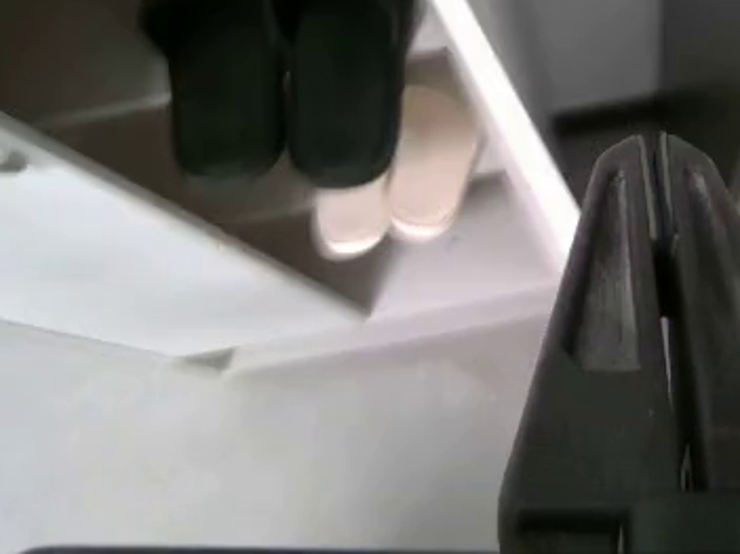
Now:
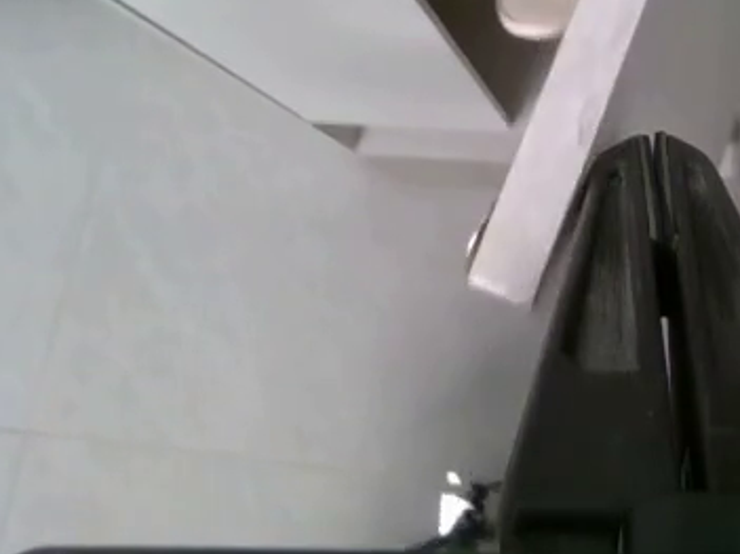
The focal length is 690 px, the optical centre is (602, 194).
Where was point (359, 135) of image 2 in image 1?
[229, 357]
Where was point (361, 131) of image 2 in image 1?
[231, 353]
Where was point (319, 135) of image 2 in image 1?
[184, 364]
